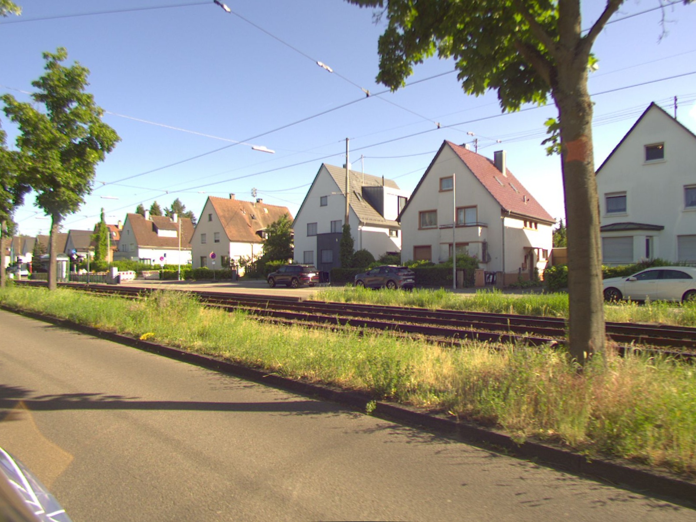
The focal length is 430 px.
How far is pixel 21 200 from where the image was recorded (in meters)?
25.2

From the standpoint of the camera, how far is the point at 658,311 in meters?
10.8

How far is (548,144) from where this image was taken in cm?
479

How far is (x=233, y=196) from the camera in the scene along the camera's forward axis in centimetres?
6280

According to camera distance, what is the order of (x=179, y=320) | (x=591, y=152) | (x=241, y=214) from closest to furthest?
1. (x=591, y=152)
2. (x=179, y=320)
3. (x=241, y=214)

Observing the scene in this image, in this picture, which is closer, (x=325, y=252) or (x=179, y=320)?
(x=179, y=320)

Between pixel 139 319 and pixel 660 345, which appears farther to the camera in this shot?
pixel 139 319

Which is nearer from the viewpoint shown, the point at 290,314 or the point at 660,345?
the point at 660,345

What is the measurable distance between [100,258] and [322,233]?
47124 mm

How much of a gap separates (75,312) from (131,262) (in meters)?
68.6

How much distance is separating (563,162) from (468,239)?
90.3 feet

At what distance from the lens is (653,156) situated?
81.2 feet

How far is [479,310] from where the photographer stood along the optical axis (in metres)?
13.1

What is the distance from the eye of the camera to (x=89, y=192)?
1909cm

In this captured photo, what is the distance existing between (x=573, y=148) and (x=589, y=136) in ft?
0.59

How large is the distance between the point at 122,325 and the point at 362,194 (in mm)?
35778

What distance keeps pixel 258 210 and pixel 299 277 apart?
117 ft

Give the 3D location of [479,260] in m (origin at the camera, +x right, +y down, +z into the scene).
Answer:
(9.46, -0.02, 30.80)

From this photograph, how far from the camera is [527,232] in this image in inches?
1352

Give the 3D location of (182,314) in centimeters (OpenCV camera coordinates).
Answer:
(-402, 127, 1074)

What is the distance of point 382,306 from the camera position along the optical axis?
14.8 metres

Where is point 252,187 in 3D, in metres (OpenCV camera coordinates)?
(-14.02, -10.54, 64.50)

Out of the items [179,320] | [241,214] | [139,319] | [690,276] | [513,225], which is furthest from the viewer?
[241,214]
